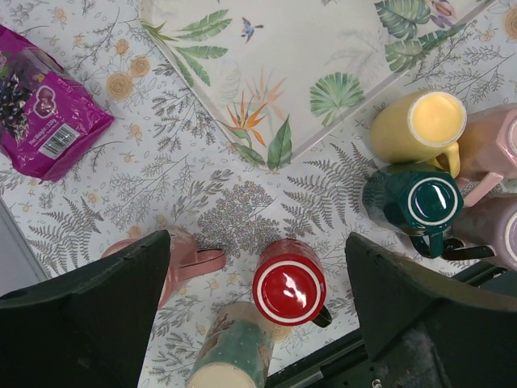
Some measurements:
Q1. To get to the green mug at pixel [414, 200], what vertical direction in the photo does the leaf-print tray at pixel [279, 70] need to move in?
A1. Down.

Q2. If the leaf-print tray at pixel [279, 70] stays put, which way does the yellow mug at pixel [418, 128] go to reach it, right or left?
A2. Left.

Q3. In the picture, would the red mug at pixel [289, 286] be moved right or left to get to the green mug at pixel [414, 200]?
A3. Right.

